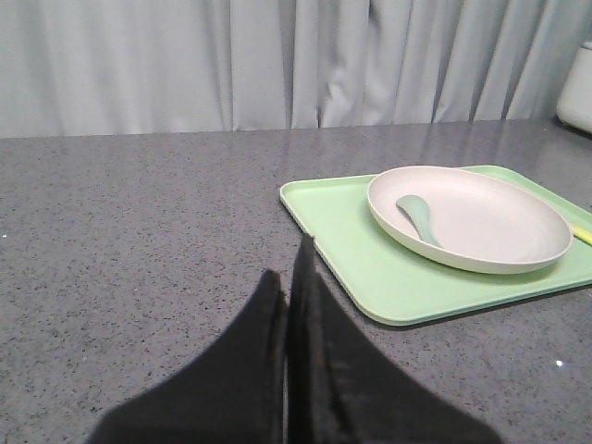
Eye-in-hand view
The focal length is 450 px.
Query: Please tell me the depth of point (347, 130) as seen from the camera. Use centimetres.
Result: 84.7 cm
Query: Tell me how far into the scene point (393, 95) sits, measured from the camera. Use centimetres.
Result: 88.1 cm
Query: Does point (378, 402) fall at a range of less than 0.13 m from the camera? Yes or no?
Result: yes
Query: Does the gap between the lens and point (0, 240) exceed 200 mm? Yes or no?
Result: yes
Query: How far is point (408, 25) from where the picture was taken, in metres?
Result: 0.822 m
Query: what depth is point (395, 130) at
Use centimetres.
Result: 87.1 cm
